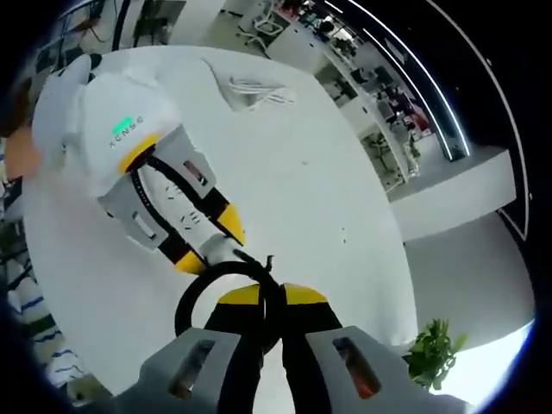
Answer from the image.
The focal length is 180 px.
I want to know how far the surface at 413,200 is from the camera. 202.9 cm
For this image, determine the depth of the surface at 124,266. 16.4 cm
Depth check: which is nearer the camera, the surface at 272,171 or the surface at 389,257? the surface at 272,171
